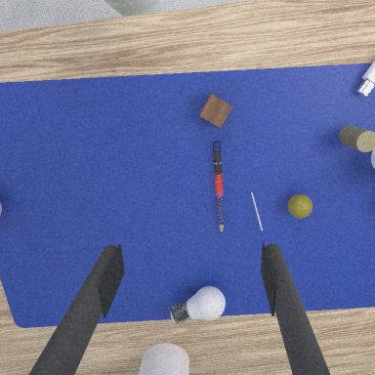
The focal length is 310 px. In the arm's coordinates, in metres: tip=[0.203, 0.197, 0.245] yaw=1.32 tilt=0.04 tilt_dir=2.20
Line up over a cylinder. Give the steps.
Cylinder: at (358, 138)
Spot straight below the gripper: (198, 155)
Offset right in the image ≈ 0.176 m
Offset up in the image ≈ 0.029 m
Image right, in the arm's axes = (cos(yaw), sin(yaw)) = (cos(1.32), sin(1.32)) = (0.248, 0.969)
Image up, in the arm's axes = (-sin(yaw), cos(yaw)) = (-0.969, 0.248)
Move = offset right * image right + offset up * image up = 0.176 * (0.248, 0.969) + 0.029 * (-0.969, 0.248) = (0.016, 0.178) m
Target = tip + move = (0.203, 0.197) + (0.016, 0.178) = (0.219, 0.375) m
Distance to move = sqrt(0.016^2 + 0.178^2) = 0.179 m
Already lined up (within 0.02 m)? 0.179 >= 0.02, so no
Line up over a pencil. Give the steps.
Pencil: at (219, 184)
Spot straight below the gripper: (198, 155)
Offset right in the image ≈ 0.026 m
Offset up in the image ≈ -0.035 m
Image right, in the arm's axes = (cos(yaw), sin(yaw)) = (cos(1.32), sin(1.32)) = (0.248, 0.969)
Image up, in the arm's axes = (-sin(yaw), cos(yaw)) = (-0.969, 0.248)
Move = offset right * image right + offset up * image up = 0.026 * (0.248, 0.969) + (-0.035) * (-0.969, 0.248) = (0.040, 0.017) m
Target = tip + move = (0.203, 0.197) + (0.040, 0.017) = (0.243, 0.214) m
Distance to move = sqrt(0.040^2 + 0.017^2) = 0.043 m
Already lined up (within 0.02 m)? 0.043 >= 0.02, so no
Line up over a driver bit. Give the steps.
Driver bit: at (256, 210)
Spot straight below the gripper: (198, 155)
Offset right in the image ≈ 0.076 m
Offset up in the image ≈ -0.075 m
Image right, in the arm's axes = (cos(yaw), sin(yaw)) = (cos(1.32), sin(1.32)) = (0.248, 0.969)
Image up, in the arm's axes = (-sin(yaw), cos(yaw)) = (-0.969, 0.248)
Move = offset right * image right + offset up * image up = 0.076 * (0.248, 0.969) + (-0.075) * (-0.969, 0.248) = (0.092, 0.055) m
Target = tip + move = (0.203, 0.197) + (0.092, 0.055) = (0.295, 0.252) m
Distance to move = sqrt(0.092^2 + 0.055^2) = 0.107 m
Already lined up (within 0.02 m)? 0.107 >= 0.02, so no
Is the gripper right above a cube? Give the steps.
Cube: at (216, 110)
Spot straight below the gripper: (198, 155)
Offset right in the image ≈ 0.022 m
Offset up in the image ≈ 0.057 m
Image right, in the arm's axes = (cos(yaw), sin(yaw)) = (cos(1.32), sin(1.32)) = (0.248, 0.969)
Image up, in the arm's axes = (-sin(yaw), cos(yaw)) = (-0.969, 0.248)
Move = offset right * image right + offset up * image up = 0.022 * (0.248, 0.969) + 0.057 * (-0.969, 0.248) = (-0.050, 0.035) m
Target = tip + move = (0.203, 0.197) + (-0.050, 0.035) = (0.153, 0.232) m
Distance to move = sqrt((-0.050)^2 + 0.035^2) = 0.061 m
Lined up (within 0.02 m)? 0.061 >= 0.02, so no
